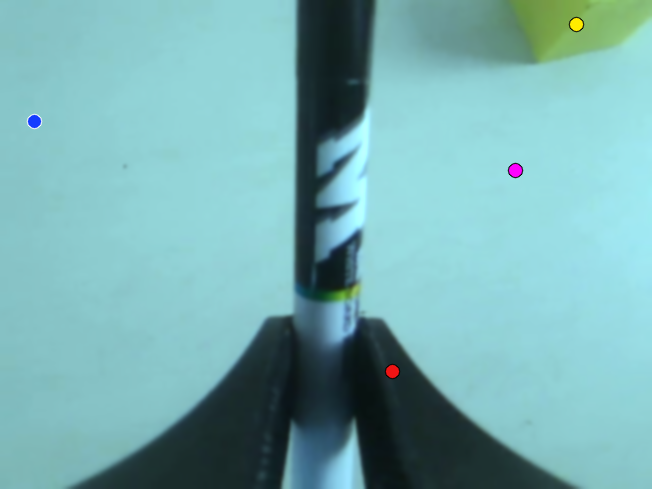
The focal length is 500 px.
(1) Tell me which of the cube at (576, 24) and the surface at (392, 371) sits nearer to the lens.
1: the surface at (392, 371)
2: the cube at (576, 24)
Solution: 1
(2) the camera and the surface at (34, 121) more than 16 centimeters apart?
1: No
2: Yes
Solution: 2
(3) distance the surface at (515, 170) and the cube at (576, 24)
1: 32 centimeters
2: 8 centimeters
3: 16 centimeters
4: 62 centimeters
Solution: 2
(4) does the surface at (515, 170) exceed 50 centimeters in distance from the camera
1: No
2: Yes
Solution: 1
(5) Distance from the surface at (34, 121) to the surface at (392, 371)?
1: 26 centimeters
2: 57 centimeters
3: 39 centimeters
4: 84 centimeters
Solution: 1
